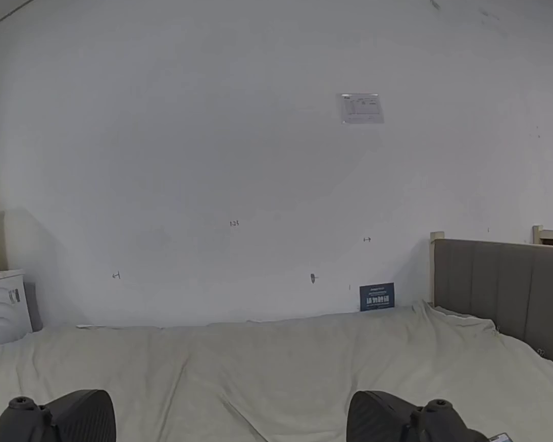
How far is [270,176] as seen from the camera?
1.343 m

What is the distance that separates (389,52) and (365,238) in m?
1.030

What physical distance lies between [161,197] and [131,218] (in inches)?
7.59

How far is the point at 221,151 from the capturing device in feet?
4.416

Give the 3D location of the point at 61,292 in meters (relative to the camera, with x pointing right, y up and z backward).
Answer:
(-1.219, -0.382, -1.303)

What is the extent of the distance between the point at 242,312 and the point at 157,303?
0.428 metres

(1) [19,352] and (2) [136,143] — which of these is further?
(2) [136,143]

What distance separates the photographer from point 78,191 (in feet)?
4.370

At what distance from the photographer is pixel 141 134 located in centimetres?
134.7

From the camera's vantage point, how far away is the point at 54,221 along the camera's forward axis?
1323 millimetres

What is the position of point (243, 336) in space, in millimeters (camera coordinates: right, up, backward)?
(-120, -436, -1034)

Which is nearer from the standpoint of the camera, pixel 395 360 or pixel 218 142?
pixel 395 360

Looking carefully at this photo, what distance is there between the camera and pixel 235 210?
1333 mm

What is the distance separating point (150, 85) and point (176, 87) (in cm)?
15.4

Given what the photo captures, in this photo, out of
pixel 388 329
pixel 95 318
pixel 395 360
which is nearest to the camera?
pixel 395 360

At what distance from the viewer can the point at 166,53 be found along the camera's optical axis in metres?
1.371

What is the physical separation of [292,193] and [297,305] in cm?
51.9

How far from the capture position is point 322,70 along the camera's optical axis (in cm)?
137.2

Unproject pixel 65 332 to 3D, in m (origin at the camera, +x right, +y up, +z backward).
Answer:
(-1.003, -0.515, -1.056)

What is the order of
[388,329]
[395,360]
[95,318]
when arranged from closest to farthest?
[395,360], [388,329], [95,318]

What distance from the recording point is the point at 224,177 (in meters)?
1.340

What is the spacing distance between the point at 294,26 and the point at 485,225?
1.458 m

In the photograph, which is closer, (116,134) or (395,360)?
(395,360)
